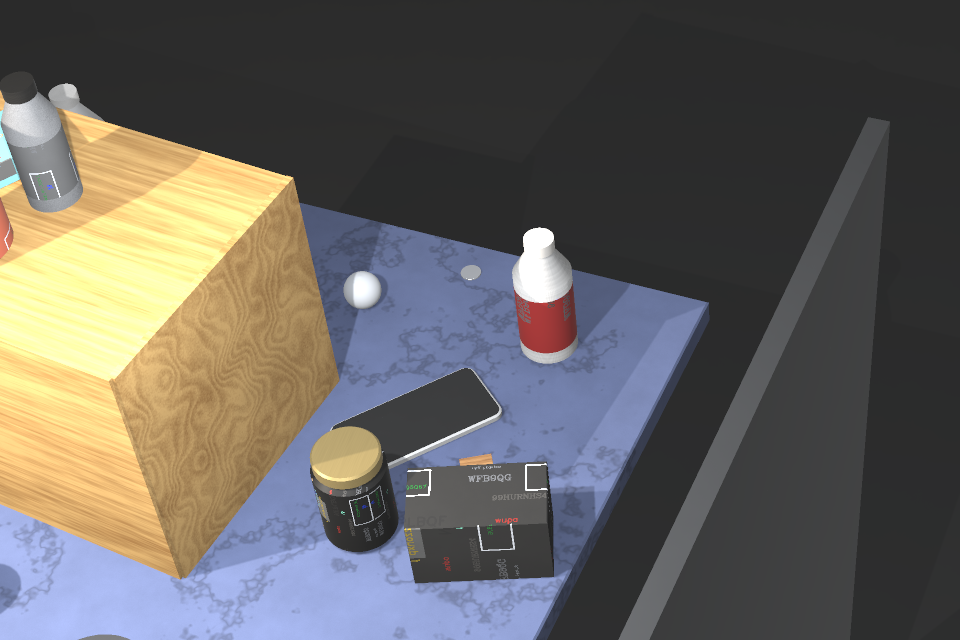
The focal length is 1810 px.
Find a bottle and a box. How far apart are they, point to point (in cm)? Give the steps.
Bottle: pixel (544, 299), depth ≈ 175.9 cm
Box: pixel (479, 522), depth ≈ 158.7 cm
Offset in the image plane ≈ 20.8 cm
Depth offset = 175.9 − 158.7 = 17.2 cm
Straight-line distance = √(offset in the image plane² + depth offset²) = √(20.8² + 17.2²) = 27.0 cm
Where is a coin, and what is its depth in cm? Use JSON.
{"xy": [470, 272], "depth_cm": 192.6}
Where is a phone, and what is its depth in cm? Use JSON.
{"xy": [429, 416], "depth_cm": 177.8}
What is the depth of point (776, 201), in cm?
299.1
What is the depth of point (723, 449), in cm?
136.6
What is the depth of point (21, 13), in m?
3.603
